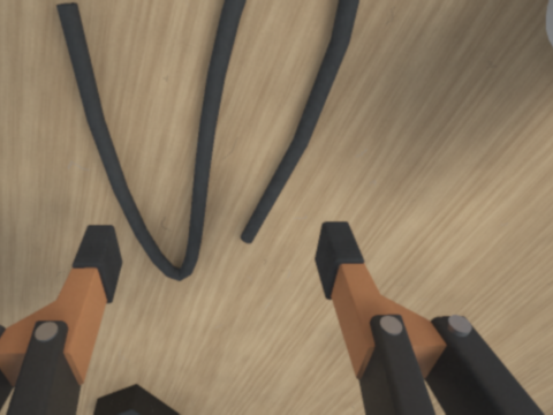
| left or right from the jaws to point [389, 60] | right |
| remaining stroke from the jaw tips to point [389, 60] | 2.3 inches |
| finger-to-point [12, 268] gap | 5.5 inches |
| fingertips to point [220, 115] along approach axis | 2.3 inches |
